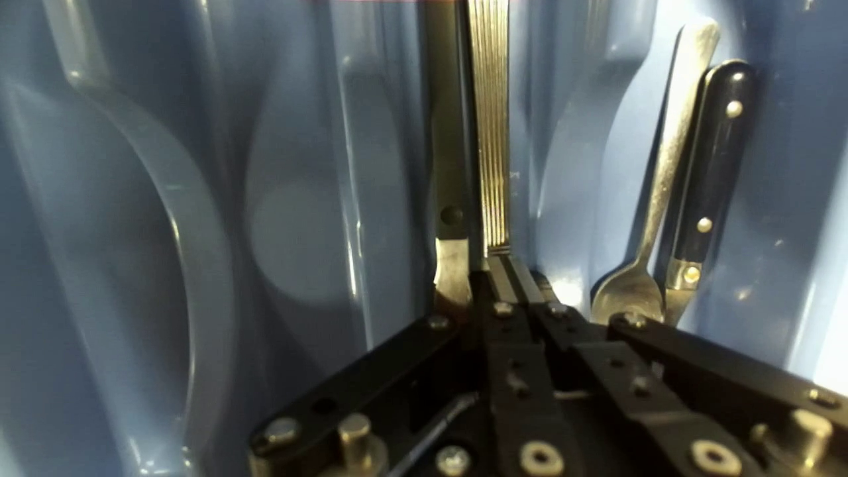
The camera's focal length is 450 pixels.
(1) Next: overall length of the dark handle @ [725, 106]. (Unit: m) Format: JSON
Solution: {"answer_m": 0.070}
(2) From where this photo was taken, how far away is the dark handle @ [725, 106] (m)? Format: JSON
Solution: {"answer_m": 0.153}
